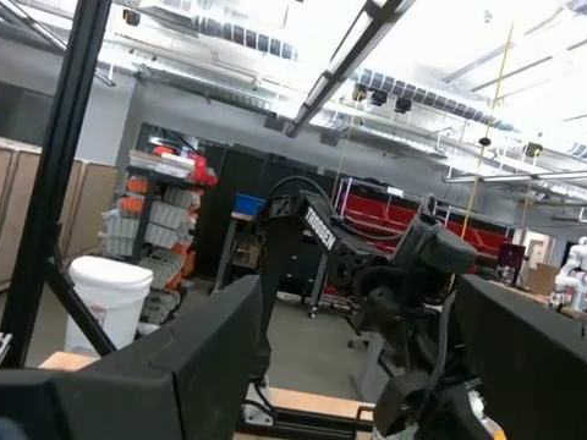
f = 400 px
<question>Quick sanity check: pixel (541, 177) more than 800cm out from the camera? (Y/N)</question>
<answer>N</answer>
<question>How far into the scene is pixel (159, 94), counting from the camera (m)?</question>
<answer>4.980m</answer>
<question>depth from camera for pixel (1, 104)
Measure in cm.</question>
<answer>425.5cm</answer>
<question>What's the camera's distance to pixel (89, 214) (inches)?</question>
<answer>151.2in</answer>
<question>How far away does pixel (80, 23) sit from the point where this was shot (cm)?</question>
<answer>61.2cm</answer>
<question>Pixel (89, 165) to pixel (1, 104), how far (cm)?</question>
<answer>145.0cm</answer>
